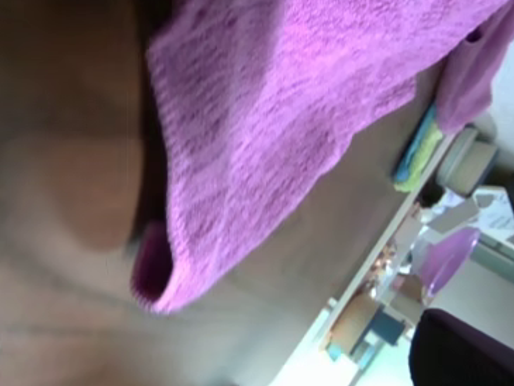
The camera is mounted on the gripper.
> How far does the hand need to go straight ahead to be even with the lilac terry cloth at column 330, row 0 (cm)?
7.9
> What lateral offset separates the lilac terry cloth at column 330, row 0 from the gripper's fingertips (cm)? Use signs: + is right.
+4.2
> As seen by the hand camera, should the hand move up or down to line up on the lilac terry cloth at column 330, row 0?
up
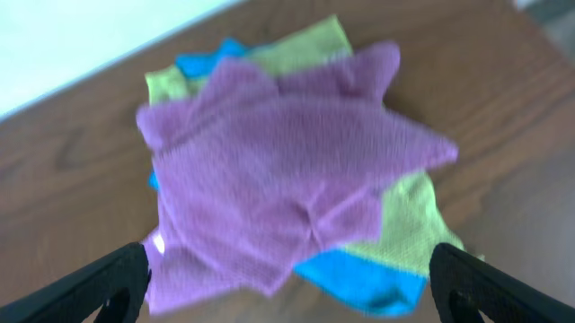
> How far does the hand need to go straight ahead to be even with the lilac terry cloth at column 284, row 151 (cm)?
14.3
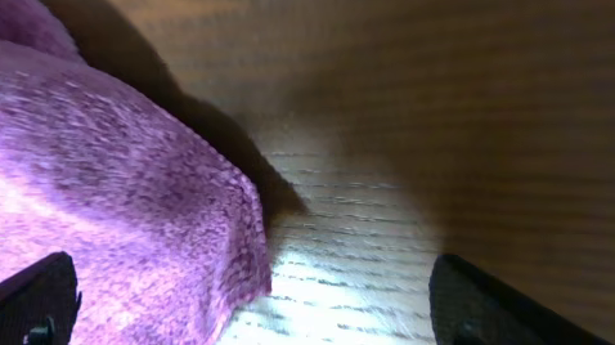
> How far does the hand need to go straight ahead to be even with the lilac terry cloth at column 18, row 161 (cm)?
1.7
